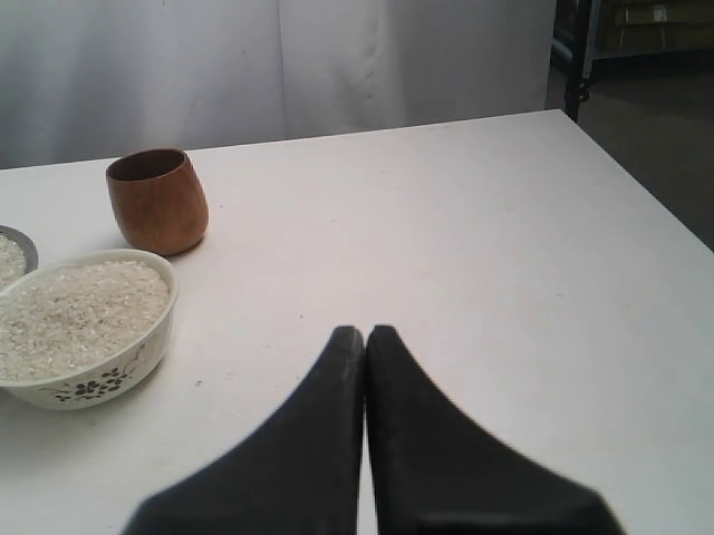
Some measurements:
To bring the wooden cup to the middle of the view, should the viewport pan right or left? Left.
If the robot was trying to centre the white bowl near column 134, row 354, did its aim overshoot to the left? No.
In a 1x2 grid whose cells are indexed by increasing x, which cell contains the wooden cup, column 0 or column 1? Column 0.
